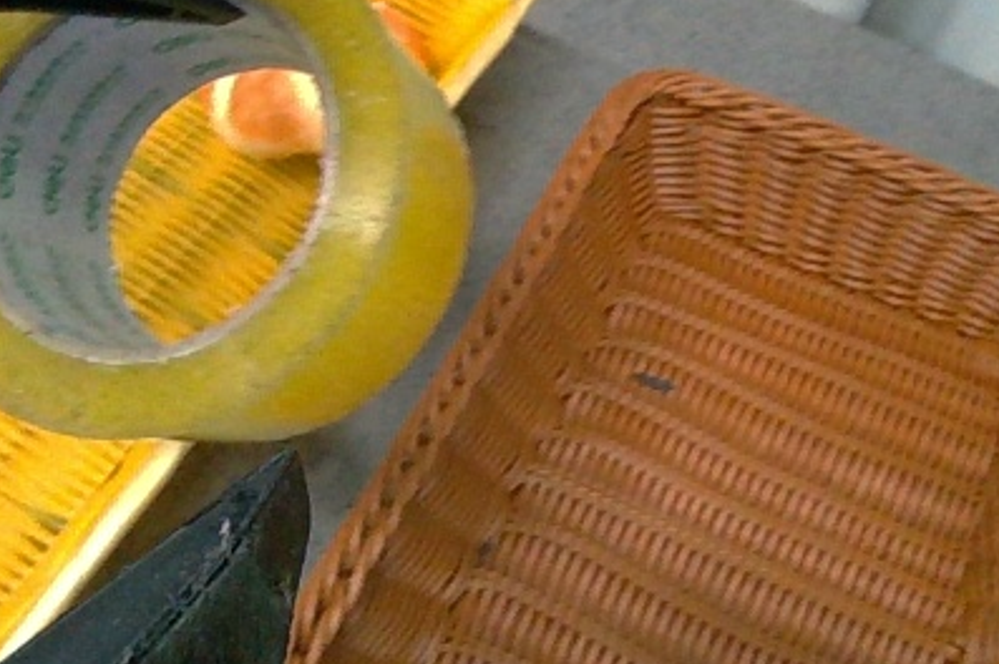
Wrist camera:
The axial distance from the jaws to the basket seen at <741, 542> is 0.192 meters.
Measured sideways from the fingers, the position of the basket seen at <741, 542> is 0.035 meters to the right.
